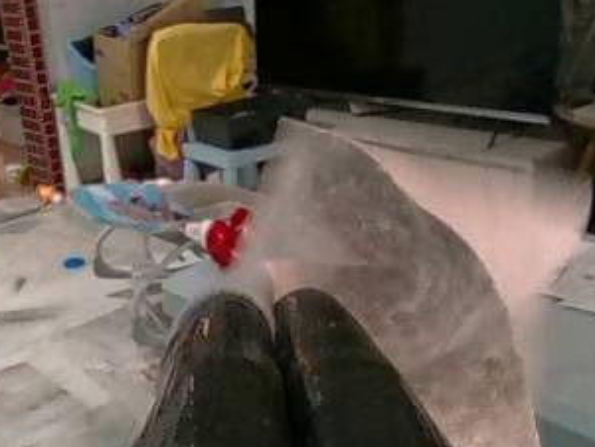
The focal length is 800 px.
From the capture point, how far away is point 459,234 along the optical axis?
116mm

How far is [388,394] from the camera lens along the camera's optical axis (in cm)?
7.1

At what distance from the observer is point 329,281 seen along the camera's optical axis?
0.109 m

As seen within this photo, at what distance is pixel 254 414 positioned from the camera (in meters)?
0.067

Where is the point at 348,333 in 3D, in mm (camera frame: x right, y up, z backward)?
(5, -11, -81)

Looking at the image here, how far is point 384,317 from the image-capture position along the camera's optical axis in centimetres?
11.1

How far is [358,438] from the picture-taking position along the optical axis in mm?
65

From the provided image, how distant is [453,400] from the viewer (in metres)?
0.109

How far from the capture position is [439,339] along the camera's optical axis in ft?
0.355

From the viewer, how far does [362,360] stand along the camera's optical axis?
7.5cm
